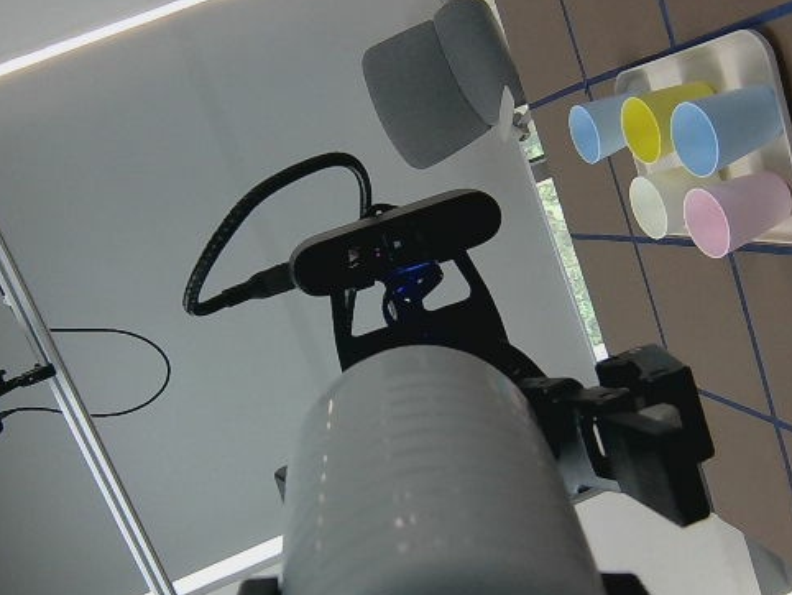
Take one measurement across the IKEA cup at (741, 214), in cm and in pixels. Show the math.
Actual size ≈ 6.4 cm
Opposite edges: (725, 181), (753, 239)
Apparent size = sqrt((753 - 725)^2 + (239 - 181)^2) = 64 px
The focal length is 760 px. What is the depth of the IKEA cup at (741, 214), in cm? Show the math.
Depth = focal length * actual size / apparent size = 760 * 6.4 / 64 = 76.0 cm
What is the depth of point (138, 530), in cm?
135.0
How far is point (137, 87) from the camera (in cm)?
227.7
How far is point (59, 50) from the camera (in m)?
2.23
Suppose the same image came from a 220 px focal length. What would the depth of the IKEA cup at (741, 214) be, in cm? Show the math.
Depth = focal length * actual size / apparent size = 220 * 6.4 / 64 = 22.0 cm
